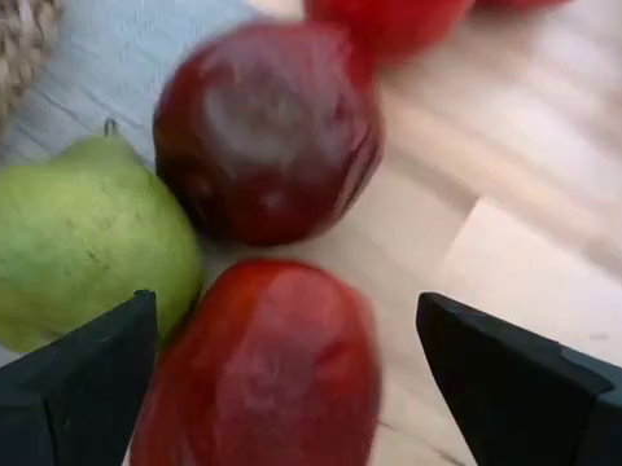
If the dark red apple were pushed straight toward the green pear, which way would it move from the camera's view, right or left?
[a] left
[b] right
a
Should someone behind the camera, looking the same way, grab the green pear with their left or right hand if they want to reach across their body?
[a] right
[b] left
a
